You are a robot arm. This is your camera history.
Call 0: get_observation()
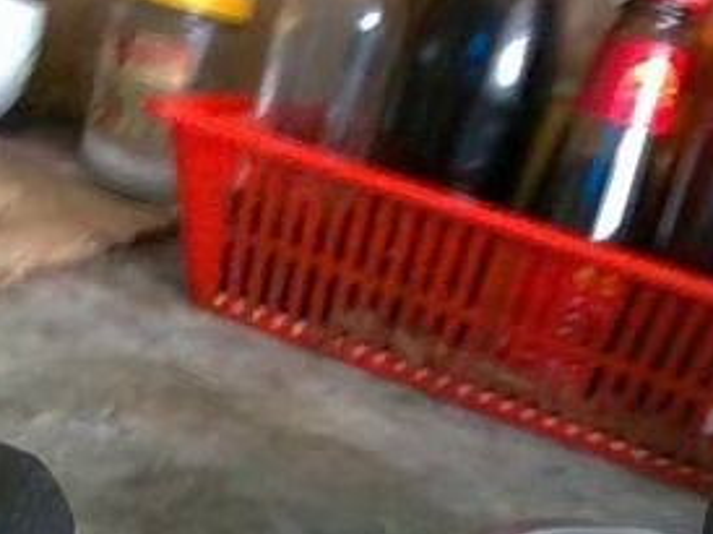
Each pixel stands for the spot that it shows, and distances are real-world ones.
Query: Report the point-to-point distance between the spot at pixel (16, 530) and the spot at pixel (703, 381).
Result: That's roughly 0.356 m.
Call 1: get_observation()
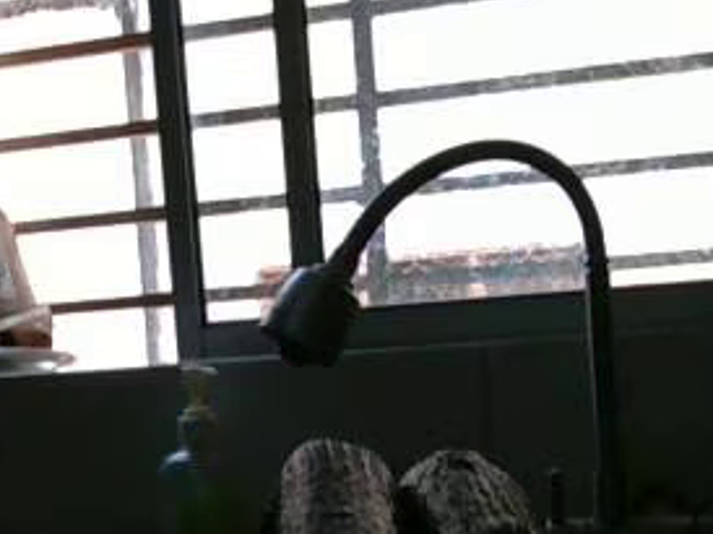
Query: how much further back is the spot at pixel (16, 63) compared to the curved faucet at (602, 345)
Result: 0.598 m.
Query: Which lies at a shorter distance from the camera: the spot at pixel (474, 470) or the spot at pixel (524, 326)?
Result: That would be the spot at pixel (474, 470).
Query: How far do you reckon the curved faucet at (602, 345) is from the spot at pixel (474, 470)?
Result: Around 0.598 m, point to point.
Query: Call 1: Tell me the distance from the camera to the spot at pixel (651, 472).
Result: 0.772 m, roughly.
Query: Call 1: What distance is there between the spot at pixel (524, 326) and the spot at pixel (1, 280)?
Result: I'd say 0.608 m.
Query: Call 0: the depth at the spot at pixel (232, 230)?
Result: Around 0.434 m.
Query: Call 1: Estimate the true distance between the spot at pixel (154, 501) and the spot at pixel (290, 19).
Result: approx 0.412 m
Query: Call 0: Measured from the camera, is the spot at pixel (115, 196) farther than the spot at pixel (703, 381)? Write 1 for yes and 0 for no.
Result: 1
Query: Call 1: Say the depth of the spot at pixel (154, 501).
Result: Roughly 0.830 m.
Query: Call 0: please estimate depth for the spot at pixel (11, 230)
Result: The camera is 0.452 m from the spot at pixel (11, 230).
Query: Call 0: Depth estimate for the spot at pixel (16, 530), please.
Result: It's about 0.082 m away.
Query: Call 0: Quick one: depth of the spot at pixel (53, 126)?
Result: Approximately 0.669 m.
